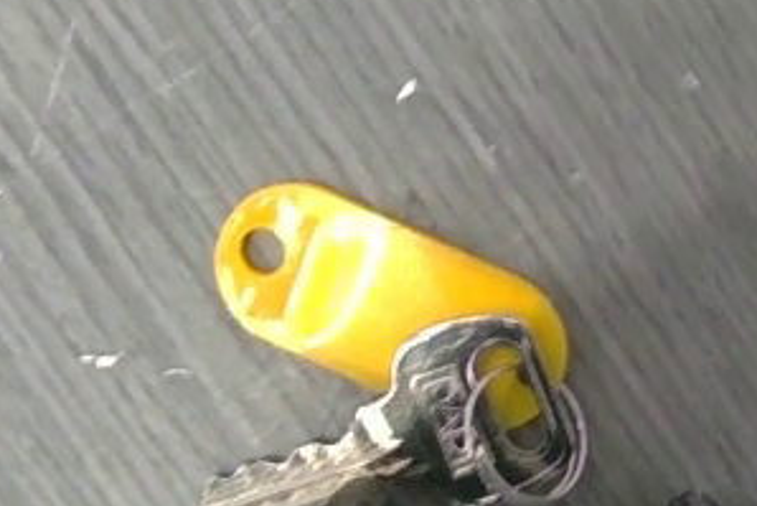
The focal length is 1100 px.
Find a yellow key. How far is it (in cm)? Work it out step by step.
Position in the image: (339, 280)
Endpoints: (356, 383), (423, 235)
Span in the image = sqrt((423 - 356)**2 + (383 - 235)**2) = 162 px
True span ~ 2.2 cm
Depth = focal length * true span / span in the image = 1100 * 2.2 / 162 = 14.9 cm
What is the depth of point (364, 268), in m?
0.145
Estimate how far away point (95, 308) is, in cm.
15.0
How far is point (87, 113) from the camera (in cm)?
14.6
